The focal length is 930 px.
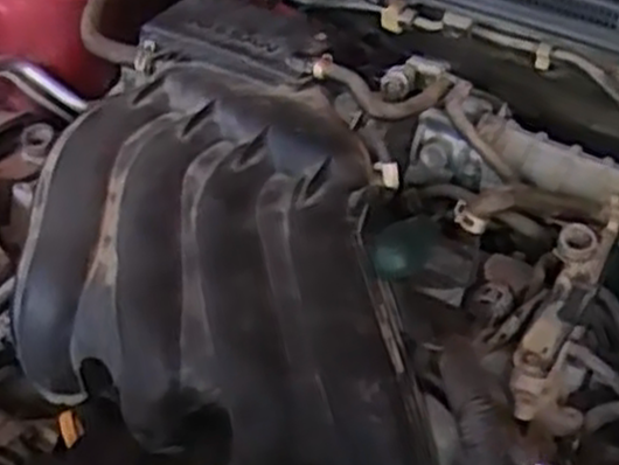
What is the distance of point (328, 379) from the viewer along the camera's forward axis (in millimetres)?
573

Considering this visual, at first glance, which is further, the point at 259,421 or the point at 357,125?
the point at 357,125

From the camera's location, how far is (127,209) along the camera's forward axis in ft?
2.145

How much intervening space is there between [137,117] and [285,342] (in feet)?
0.755

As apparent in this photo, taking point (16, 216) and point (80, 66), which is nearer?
point (16, 216)

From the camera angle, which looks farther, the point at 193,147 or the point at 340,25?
the point at 340,25

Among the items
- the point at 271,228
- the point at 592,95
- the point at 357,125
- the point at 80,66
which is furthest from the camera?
the point at 80,66

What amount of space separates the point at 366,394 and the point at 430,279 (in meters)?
0.116

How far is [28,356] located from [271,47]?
302 mm

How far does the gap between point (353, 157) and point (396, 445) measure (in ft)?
0.699

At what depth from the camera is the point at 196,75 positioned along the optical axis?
0.740m

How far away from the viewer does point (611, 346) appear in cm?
80.8

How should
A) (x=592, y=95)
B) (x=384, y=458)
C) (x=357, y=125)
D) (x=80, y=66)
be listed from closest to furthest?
(x=384, y=458), (x=357, y=125), (x=592, y=95), (x=80, y=66)

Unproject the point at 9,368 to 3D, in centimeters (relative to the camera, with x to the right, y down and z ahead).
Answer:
(-23.3, 10.5, 74.6)

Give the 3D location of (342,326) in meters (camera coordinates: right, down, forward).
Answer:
(0.021, 0.058, 0.582)

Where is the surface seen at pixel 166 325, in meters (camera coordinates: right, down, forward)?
(-0.091, 0.059, 0.606)

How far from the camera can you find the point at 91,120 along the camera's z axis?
0.715 meters

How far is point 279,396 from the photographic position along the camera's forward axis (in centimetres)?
57.8

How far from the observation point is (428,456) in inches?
21.70

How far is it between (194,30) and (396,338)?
0.325m

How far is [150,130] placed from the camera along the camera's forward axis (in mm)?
704

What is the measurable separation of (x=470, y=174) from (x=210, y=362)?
28.3 cm

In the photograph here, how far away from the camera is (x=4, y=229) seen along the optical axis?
738 millimetres
